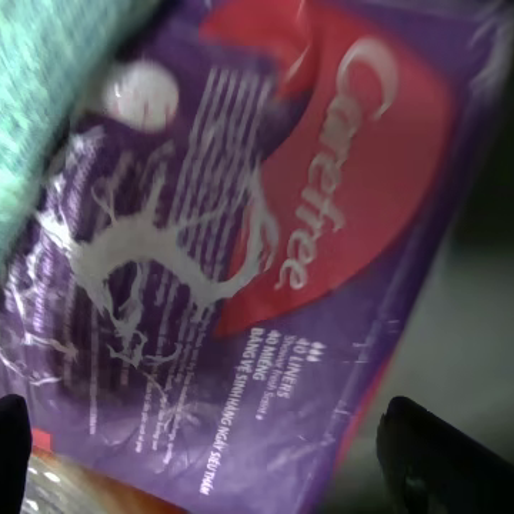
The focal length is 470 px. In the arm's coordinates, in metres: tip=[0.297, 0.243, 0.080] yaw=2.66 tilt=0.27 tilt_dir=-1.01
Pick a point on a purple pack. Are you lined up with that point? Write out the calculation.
Purple pack: pixel (270, 159)
Going straight down, the gripper lands at: (198, 419)
Offset right in the picture ≈ 0.012 m
Offset up in the picture ≈ 0.053 m
Picture right, in the arm's axes = (cos(yaw), sin(yaw)) = (cos(2.66), sin(2.66)) = (-0.886, 0.463)
Picture up, in the arm's axes = (-sin(yaw), cos(yaw)) = (-0.463, -0.886)
Move = offset right × picture right + offset up × picture up = 0.012 × (-0.886, 0.463) + 0.053 × (-0.463, -0.886) = (-0.035, -0.041) m
New position = tip + move = (0.297, 0.243) + (-0.035, -0.041) = (0.262, 0.202) m
Distance to move = √((-0.035)² + (-0.041)²) = 0.054 m
Lined up (within 0.02 m)? 0.054 ≥ 0.02, so no
